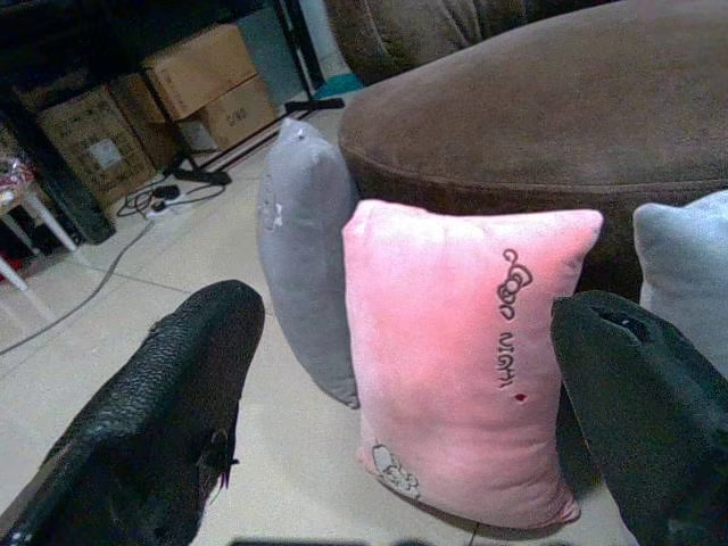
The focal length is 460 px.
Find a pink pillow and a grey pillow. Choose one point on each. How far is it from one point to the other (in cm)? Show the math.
Pink pillow: at (451, 295), depth ≈ 41.5 cm
Grey pillow: at (307, 198), depth ≈ 54.6 cm
Offset in the image plane ≈ 18.1 cm
Depth offset = 54.6 − 41.5 = 13.1 cm
Straight-line distance = √(offset in the image plane² + depth offset²) = √(18.1² + 13.1²) = 22.3 cm
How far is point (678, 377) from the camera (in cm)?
6.7
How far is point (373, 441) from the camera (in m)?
0.551
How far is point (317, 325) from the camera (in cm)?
64.3
